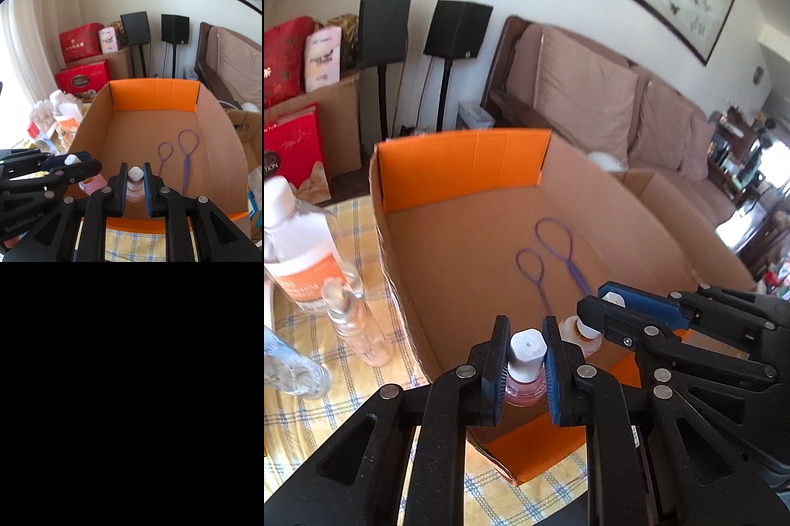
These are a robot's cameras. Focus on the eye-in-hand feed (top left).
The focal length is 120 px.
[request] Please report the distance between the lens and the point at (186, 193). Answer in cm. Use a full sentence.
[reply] Relative to the camera, the point at (186, 193) sits at a depth of 18.7 cm.
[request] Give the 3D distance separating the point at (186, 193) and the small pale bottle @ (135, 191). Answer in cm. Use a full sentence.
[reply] Measured in 3D, the distance from the point at (186, 193) to the small pale bottle @ (135, 191) is 12.0 cm.
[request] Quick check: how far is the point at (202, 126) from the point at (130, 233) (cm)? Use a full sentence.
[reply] The distance of the point at (202, 126) from the point at (130, 233) is about 28.1 cm.
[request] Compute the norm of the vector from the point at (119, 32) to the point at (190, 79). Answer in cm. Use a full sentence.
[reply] From the point at (119, 32) to the point at (190, 79) it is 57.3 cm.
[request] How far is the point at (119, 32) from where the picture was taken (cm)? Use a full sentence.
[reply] The camera sees the point at (119, 32) at a depth of 61.0 cm.
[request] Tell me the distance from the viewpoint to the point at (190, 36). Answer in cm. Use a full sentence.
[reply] Measured from the camera, the point at (190, 36) is 67.9 cm away.
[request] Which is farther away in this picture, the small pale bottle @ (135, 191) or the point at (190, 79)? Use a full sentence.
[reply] Looking at the small pale bottle @ (135, 191) and the point at (190, 79), the one further back is the point at (190, 79).
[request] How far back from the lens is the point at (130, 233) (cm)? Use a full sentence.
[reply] Measured from the camera, the point at (130, 233) is 15.3 cm away.
